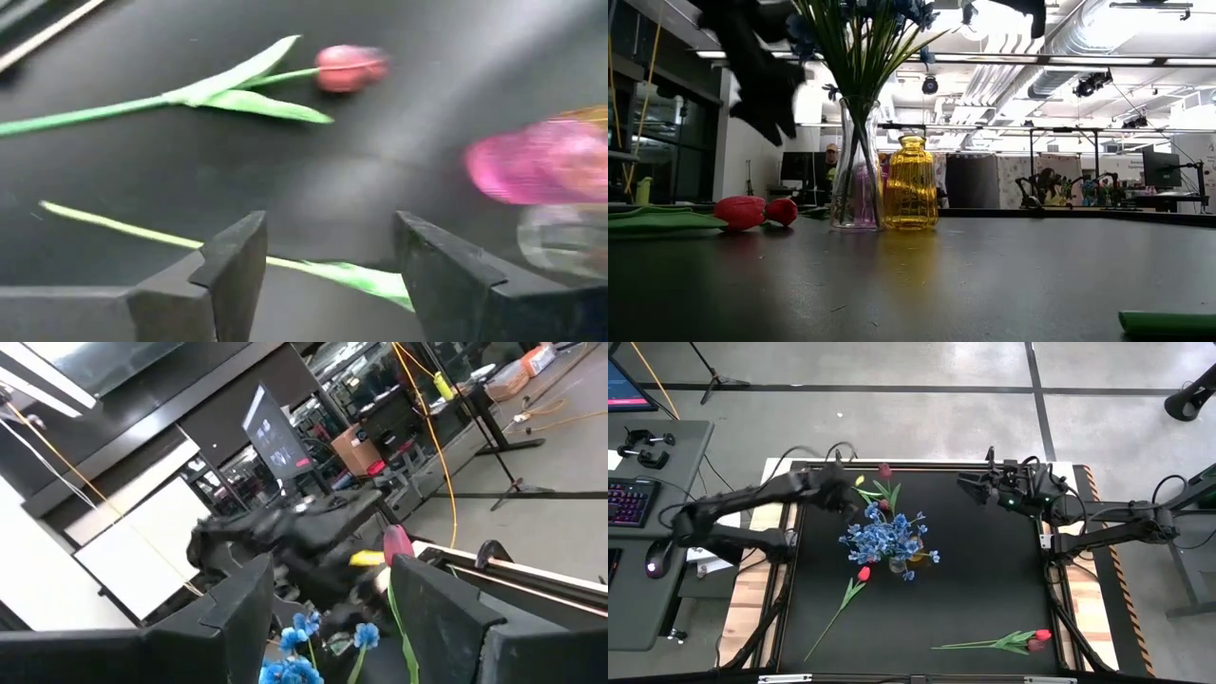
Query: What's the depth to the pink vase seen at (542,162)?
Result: 20.1 cm, roughly.
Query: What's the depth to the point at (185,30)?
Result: 24.0 cm, roughly.
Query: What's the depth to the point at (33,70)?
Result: 22.4 cm, roughly.
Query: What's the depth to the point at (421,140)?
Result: 25.4 cm, roughly.
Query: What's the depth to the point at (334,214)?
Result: 24.0 cm, roughly.
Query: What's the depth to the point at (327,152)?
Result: 24.4 cm, roughly.
